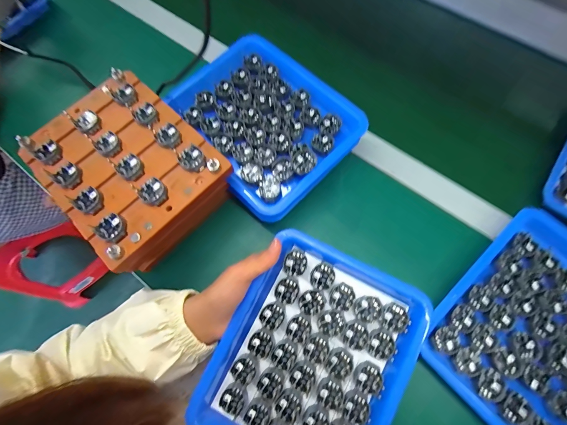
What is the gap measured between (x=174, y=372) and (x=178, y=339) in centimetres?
4.6

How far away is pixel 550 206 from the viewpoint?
37.0cm

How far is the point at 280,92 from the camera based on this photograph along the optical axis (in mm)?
385

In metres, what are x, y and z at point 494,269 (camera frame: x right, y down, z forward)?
(0.237, 0.063, 0.332)

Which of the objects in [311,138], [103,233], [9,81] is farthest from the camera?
[9,81]

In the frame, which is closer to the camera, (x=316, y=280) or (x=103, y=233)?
(x=103, y=233)

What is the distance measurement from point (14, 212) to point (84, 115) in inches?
16.95

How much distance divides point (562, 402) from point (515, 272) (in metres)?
0.12

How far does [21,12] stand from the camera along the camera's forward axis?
46.2 cm

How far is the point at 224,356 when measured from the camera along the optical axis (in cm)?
30.3

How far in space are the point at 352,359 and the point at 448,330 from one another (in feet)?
0.36

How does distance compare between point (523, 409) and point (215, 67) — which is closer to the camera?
point (523, 409)

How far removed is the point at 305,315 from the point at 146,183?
0.21 metres

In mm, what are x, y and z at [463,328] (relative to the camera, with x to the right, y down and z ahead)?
(191, 123, 316)

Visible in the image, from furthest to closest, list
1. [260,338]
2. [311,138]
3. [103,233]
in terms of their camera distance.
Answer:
[311,138]
[260,338]
[103,233]

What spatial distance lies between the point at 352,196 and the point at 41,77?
517 mm

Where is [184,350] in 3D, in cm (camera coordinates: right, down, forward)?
(-10.0, 13.8, 30.4)

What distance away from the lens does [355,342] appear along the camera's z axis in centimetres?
30.3

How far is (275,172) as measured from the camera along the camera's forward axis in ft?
1.15

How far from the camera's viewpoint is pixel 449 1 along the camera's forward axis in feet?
4.68

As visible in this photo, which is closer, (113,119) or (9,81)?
(113,119)

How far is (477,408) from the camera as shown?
296mm

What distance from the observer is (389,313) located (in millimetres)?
306
